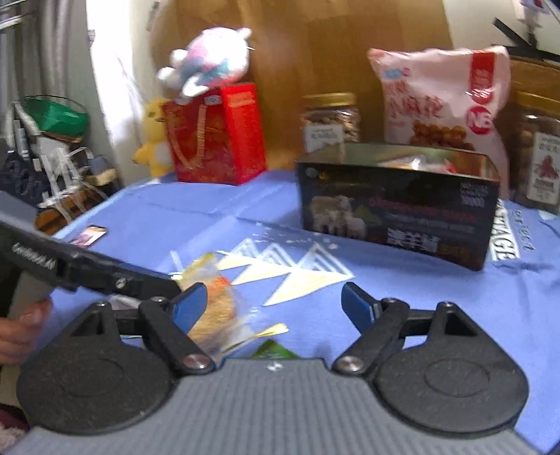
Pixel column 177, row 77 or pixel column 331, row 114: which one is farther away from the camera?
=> Pixel column 177, row 77.
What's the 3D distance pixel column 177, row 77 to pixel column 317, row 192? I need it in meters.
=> Roughly 0.415 m.
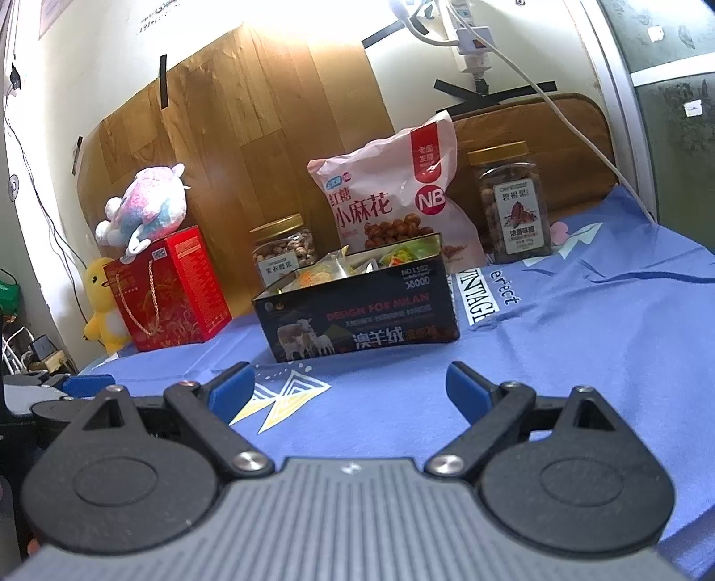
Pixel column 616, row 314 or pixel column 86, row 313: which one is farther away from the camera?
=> Pixel column 86, row 313.
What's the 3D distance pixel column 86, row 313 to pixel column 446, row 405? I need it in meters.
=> Roughly 0.982 m.
